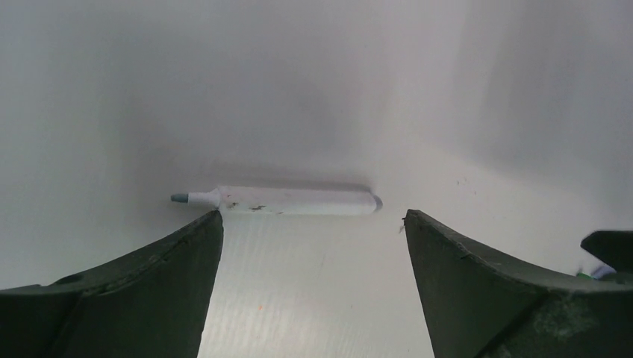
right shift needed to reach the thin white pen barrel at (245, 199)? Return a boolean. false
